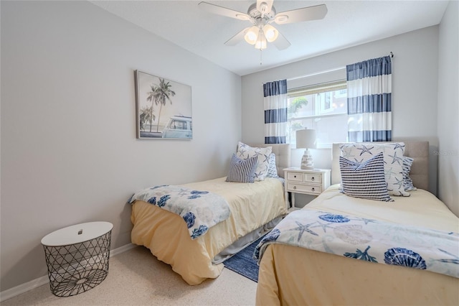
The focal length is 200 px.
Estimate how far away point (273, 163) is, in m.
3.053
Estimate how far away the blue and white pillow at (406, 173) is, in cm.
206.6
